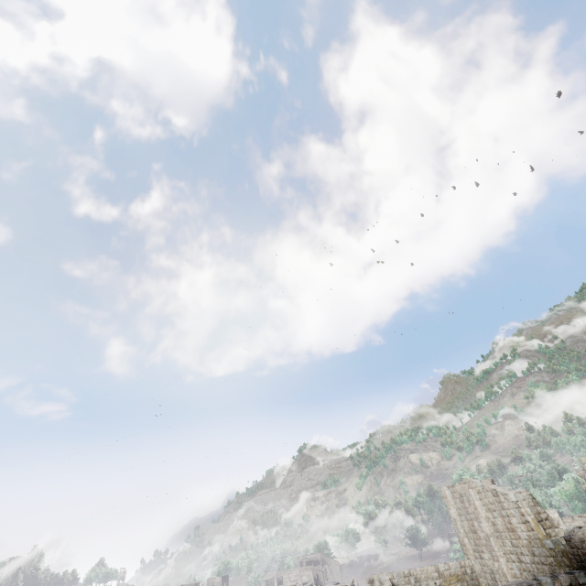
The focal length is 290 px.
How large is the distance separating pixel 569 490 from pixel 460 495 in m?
44.7

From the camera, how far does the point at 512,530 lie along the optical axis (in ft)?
78.5

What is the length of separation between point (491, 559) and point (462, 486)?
18.2 feet

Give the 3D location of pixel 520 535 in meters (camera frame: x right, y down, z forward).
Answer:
(17.98, 19.14, 23.16)

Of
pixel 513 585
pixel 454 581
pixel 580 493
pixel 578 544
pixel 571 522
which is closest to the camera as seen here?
pixel 513 585

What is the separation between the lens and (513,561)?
78.7 feet

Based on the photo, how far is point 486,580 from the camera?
27172 mm

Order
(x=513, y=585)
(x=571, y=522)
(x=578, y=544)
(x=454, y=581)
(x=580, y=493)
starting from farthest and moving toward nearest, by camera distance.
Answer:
(x=580, y=493), (x=571, y=522), (x=454, y=581), (x=578, y=544), (x=513, y=585)

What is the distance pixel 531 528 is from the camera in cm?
2217

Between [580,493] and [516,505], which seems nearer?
[516,505]

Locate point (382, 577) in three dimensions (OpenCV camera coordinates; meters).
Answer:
(8.05, 25.64, 26.42)

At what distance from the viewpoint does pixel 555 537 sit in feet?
72.7

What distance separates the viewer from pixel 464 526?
2972 cm

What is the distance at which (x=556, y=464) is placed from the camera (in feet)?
251

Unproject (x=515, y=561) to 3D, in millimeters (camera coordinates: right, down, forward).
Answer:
(18034, 21826, 23797)

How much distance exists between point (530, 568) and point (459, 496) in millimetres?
7923

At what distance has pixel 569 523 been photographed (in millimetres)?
30844

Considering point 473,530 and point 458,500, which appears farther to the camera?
point 458,500

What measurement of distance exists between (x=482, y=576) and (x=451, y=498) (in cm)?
609

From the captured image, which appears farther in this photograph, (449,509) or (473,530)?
(449,509)

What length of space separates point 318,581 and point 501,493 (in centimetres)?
5331

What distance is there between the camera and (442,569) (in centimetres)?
2800

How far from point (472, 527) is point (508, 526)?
5.49 m
